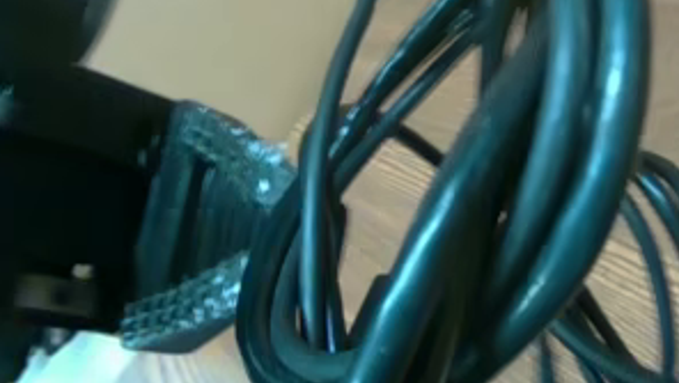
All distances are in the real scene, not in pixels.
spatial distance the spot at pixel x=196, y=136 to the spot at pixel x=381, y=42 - 30.2 inches.
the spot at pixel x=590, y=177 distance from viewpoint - 2.9 inches.
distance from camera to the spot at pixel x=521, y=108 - 3.0 inches.
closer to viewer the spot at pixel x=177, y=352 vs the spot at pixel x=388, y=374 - The spot at pixel x=388, y=374.
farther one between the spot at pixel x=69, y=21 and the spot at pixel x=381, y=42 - The spot at pixel x=381, y=42.
